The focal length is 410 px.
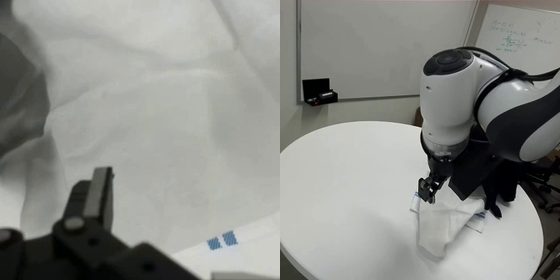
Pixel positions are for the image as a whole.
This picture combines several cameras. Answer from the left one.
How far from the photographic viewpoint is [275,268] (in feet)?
0.987

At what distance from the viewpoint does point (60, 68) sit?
0.284 m

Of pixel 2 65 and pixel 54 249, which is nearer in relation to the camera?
pixel 54 249

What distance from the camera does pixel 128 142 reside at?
279mm

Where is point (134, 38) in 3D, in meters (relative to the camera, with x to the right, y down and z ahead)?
(-0.003, -0.059, 0.242)

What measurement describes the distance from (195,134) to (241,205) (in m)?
0.055

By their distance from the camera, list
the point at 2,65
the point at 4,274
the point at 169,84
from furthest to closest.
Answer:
1. the point at 2,65
2. the point at 169,84
3. the point at 4,274

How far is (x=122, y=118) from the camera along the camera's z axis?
10.88 inches

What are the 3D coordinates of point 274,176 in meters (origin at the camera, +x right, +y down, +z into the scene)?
(0.083, 0.023, 0.256)

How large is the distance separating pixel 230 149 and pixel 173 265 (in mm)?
173

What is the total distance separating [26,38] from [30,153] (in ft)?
0.311

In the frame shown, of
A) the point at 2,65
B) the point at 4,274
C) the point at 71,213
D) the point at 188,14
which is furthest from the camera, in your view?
the point at 2,65

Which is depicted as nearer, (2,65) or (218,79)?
(218,79)

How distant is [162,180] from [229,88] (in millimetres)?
76

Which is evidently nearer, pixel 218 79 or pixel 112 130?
pixel 218 79

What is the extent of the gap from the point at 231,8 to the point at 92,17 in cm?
8.0

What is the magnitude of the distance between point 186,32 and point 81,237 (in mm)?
155

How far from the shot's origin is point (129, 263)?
0.302 ft

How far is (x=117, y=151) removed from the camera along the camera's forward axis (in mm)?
282

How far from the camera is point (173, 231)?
27.8cm

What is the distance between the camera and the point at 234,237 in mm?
306

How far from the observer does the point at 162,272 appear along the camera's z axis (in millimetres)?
89

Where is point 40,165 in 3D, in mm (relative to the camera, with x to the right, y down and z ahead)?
(-77, 19, 322)
